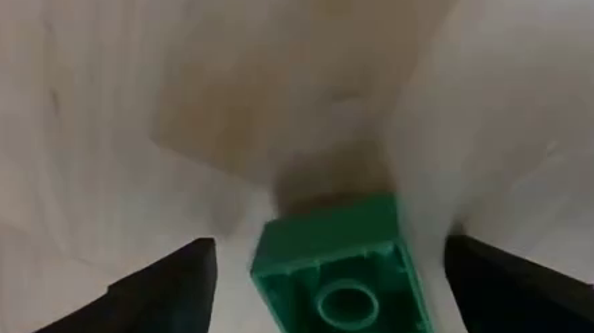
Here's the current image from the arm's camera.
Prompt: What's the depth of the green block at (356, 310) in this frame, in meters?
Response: ~0.089 meters.

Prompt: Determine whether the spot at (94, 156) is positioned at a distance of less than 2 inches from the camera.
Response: No.

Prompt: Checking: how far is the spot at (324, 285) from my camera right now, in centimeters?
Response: ~8.6 centimeters.

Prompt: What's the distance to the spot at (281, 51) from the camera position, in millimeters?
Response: ~88 millimeters.

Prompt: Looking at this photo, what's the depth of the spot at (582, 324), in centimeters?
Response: ~6.4 centimeters.

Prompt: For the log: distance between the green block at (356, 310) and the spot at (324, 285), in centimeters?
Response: ~1.0 centimeters.

